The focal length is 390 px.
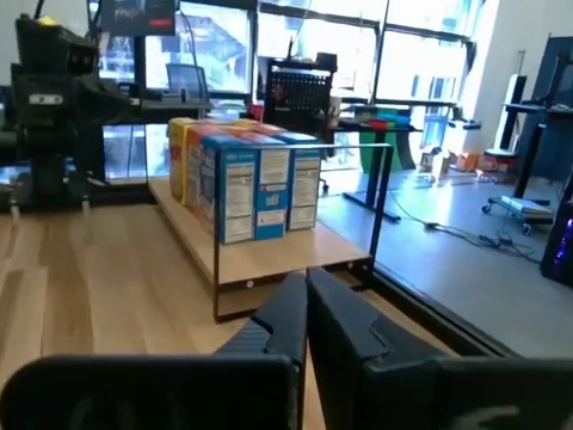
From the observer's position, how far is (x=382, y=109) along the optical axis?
11.624ft

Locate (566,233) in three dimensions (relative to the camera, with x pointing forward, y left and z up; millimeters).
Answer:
(2485, -1758, -116)

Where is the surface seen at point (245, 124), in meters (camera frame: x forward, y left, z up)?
(0.598, 0.064, 0.140)

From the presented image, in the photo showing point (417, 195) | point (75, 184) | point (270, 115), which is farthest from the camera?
point (417, 195)

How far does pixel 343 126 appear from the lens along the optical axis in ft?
9.827

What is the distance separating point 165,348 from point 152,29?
1.367 meters

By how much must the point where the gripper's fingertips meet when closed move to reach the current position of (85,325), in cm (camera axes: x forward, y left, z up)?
(26.4, 20.6, -9.1)

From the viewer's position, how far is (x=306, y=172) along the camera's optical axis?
0.502 metres

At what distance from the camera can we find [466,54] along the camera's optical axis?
4.894m

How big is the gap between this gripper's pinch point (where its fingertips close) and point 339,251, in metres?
0.376

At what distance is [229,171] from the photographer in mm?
442

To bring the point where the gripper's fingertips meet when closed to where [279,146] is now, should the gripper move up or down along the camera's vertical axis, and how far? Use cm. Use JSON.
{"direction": "up", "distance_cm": 10.2}

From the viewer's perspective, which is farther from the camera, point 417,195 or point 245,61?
point 417,195

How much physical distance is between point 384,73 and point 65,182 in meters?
4.380

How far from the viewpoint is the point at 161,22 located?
139.1cm

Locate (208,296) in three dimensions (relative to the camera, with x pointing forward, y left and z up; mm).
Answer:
(443, 91, -94)

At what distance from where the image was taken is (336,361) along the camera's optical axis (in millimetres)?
74

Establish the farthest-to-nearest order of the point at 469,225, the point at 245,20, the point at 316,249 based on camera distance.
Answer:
the point at 245,20 > the point at 469,225 > the point at 316,249

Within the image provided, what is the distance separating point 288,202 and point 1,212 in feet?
1.606

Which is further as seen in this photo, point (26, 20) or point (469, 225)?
point (469, 225)

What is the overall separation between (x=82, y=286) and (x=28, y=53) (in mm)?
347

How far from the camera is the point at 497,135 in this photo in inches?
190.87

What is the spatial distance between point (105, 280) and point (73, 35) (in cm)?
35.2

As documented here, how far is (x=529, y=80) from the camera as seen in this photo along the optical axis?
173.52 inches

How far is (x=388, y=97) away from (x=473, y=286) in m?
2.870

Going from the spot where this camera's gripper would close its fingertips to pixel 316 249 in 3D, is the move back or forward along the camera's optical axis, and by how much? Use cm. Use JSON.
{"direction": "forward", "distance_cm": 37.3}

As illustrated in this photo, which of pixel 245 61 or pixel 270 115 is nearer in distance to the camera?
pixel 270 115
